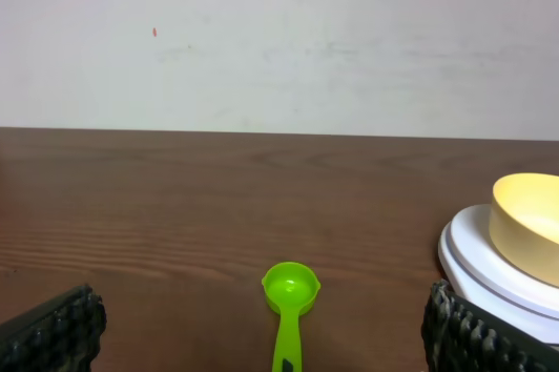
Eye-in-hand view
- TCP lateral offset to the white scale at column 554, row 313: Right: 21.8 cm
- side shift to align with the pale yellow bowl at column 544, row 211: Right: 26.2 cm
- the white scale at column 554, row 313 vertical displacement from gripper boresight, wrist camera: Down: 12.5 cm
- depth of the white scale at column 554, row 313: 25.5 cm
